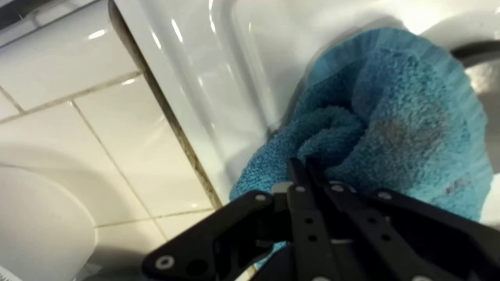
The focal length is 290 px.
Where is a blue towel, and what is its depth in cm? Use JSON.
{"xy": [409, 128], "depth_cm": 12.7}
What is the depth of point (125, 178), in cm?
21.8
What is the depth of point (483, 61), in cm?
14.6
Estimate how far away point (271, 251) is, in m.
0.125
